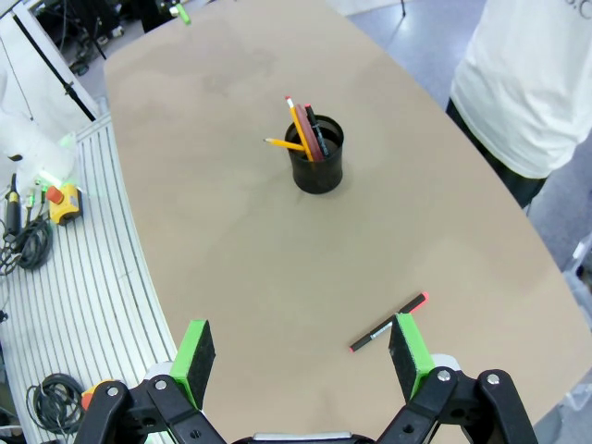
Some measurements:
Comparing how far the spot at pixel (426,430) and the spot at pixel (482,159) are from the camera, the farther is the spot at pixel (482,159).
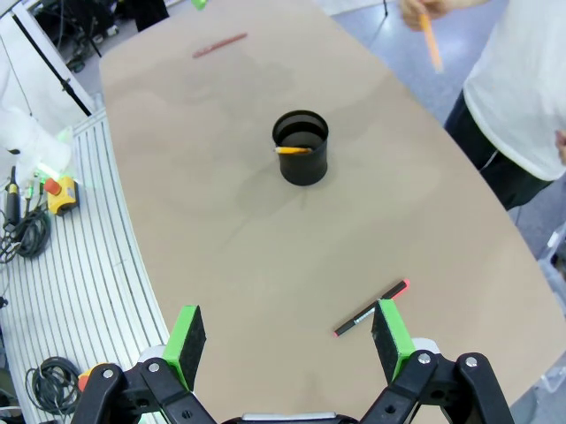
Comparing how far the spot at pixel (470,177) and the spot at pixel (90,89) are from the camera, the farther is the spot at pixel (90,89).
